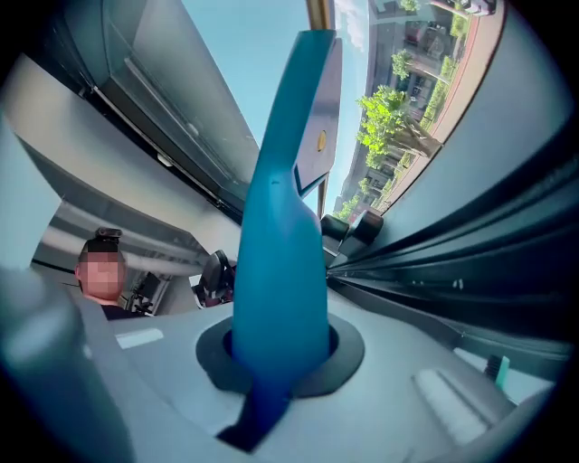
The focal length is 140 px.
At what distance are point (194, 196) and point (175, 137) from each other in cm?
38.0

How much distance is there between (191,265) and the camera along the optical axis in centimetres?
123.1

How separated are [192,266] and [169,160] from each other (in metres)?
1.19

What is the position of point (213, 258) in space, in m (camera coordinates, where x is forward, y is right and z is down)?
(0.204, -0.120, 0.050)

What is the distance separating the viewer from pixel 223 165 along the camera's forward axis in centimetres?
68.3

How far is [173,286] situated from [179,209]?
2.25 m

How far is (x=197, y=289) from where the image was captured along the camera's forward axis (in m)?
0.23

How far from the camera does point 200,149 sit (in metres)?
0.54

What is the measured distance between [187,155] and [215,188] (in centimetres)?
25.0

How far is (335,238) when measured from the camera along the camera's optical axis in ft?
0.56

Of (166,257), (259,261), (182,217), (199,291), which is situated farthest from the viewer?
(166,257)

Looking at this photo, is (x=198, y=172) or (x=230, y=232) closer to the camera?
(x=198, y=172)

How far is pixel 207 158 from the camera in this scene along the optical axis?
23.65 inches

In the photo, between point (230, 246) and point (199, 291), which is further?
point (230, 246)

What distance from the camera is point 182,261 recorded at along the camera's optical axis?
1.13m

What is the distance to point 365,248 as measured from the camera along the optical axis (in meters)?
0.13

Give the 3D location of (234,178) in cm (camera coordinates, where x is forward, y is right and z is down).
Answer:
(76.8, -31.5, -29.5)

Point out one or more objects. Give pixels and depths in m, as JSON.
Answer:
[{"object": "blue handle", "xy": [282, 226], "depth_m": 0.059}]
